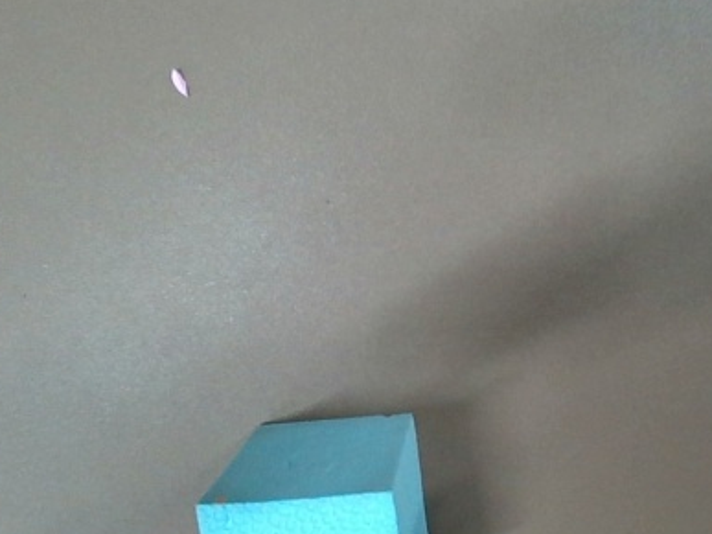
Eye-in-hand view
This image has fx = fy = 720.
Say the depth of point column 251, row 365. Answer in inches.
10.5 inches
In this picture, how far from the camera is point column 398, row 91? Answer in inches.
9.4 inches
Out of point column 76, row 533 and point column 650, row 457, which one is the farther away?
Point column 76, row 533
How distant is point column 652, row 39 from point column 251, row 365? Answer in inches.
6.9 inches
